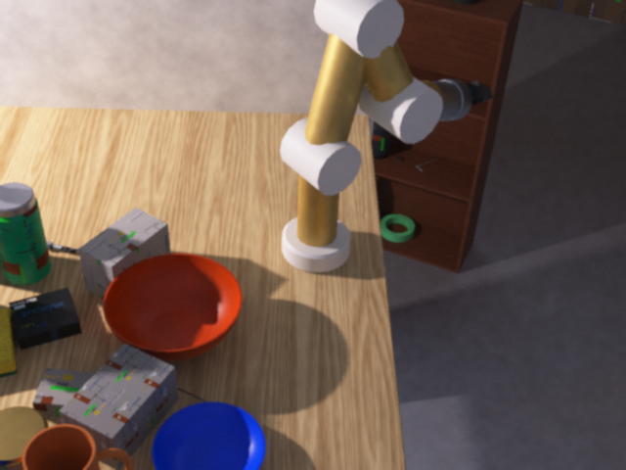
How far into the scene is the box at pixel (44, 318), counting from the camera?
1.2 m

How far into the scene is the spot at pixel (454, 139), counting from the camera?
2.5 m

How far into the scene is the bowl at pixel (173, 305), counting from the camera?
1.2 m

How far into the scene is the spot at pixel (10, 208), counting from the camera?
1.2 m

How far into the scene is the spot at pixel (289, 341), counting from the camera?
1.2 m

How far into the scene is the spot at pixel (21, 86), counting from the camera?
1.6 m

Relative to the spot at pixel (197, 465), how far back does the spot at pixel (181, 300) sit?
0.2 m

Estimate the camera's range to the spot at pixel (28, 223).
1.2 m

